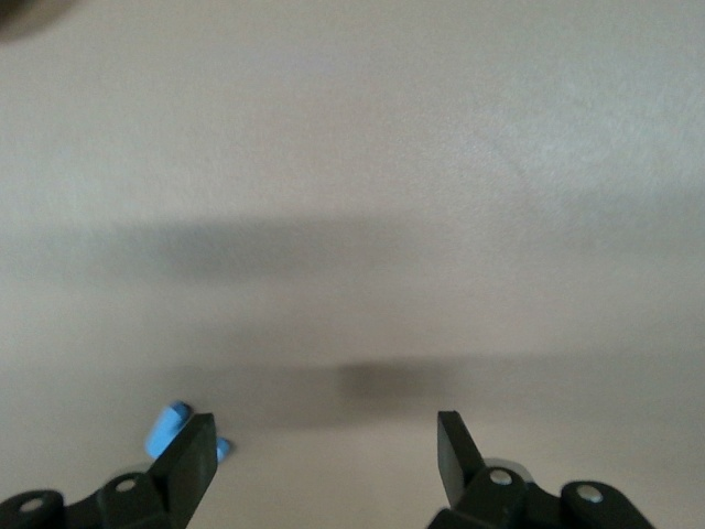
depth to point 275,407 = 9 inches
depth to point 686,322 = 8 inches
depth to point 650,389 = 8 inches
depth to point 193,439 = 5 inches
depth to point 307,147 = 8 inches
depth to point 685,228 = 7 inches
